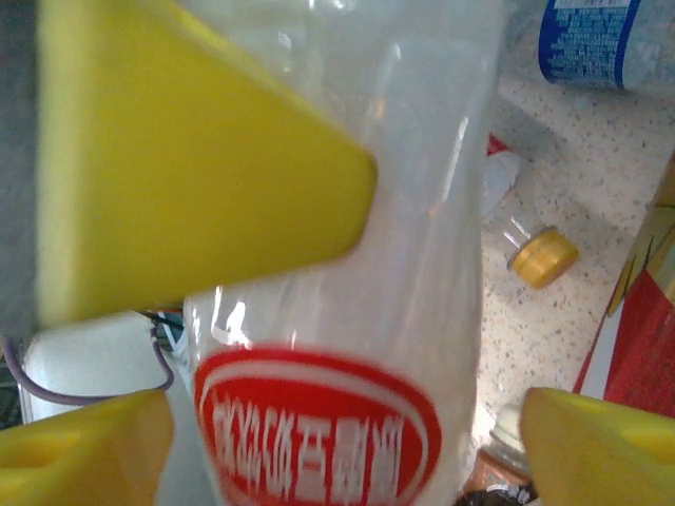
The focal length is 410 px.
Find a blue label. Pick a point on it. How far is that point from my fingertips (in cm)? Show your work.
Where the fingertips would meet: pixel (345, 410), depth ≈ 9.3 cm
Blue label: pixel (584, 34), depth ≈ 19.5 cm
Ahead = object depth - fingertip depth = 19.5 - 9.3 = 10.2 cm
Right of the fingertips ≈ 11.6 cm
Down from the fingertips ≈ -14.1 cm
Total distance = √(ahead² + right² + down²) = √(10.2² + 11.6² + (-14.1)²) = 20.9 cm
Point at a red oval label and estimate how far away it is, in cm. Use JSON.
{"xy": [303, 427], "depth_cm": 6.3}
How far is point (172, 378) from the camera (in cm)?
45.4
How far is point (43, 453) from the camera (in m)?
0.072
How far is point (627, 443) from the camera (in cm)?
6.6
